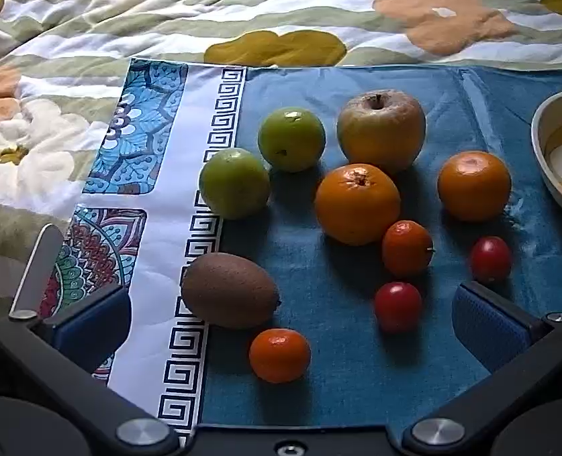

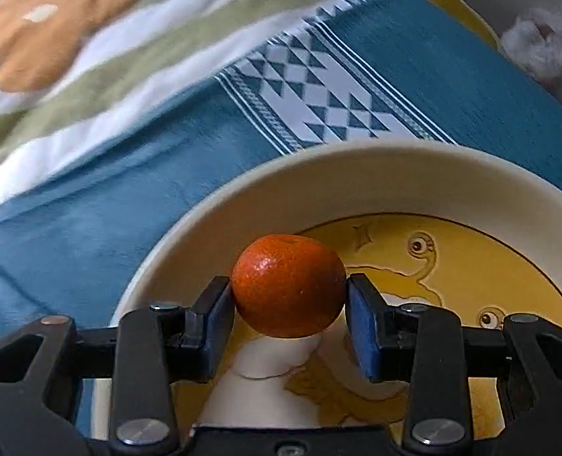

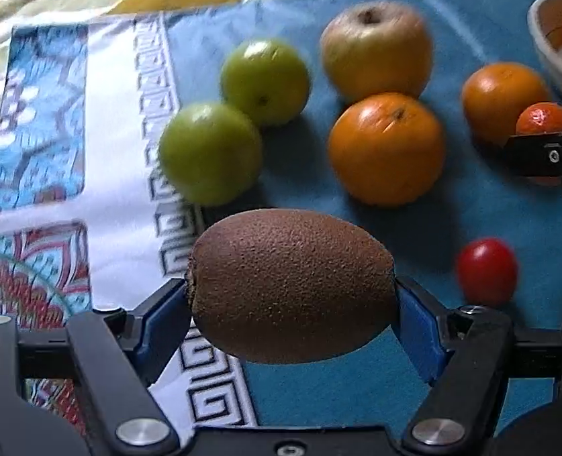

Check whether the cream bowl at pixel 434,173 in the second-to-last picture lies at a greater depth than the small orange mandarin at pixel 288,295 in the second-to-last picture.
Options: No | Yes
Yes
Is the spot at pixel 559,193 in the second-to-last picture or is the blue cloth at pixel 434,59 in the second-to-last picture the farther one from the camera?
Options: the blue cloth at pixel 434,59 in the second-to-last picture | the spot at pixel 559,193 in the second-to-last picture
the blue cloth at pixel 434,59 in the second-to-last picture
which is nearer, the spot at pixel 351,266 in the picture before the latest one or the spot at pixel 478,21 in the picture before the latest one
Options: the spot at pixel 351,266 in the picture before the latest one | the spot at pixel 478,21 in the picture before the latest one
the spot at pixel 351,266 in the picture before the latest one
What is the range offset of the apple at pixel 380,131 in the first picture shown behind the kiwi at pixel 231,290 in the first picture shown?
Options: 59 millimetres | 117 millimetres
59 millimetres
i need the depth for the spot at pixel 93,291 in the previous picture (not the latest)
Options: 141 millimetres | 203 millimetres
203 millimetres
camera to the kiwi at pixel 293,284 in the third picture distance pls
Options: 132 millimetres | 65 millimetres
132 millimetres
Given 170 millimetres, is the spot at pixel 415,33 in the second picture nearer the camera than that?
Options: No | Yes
No
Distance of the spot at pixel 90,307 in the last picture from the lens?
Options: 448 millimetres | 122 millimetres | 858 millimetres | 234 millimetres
234 millimetres
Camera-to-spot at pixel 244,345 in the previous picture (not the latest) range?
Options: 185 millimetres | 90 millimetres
185 millimetres
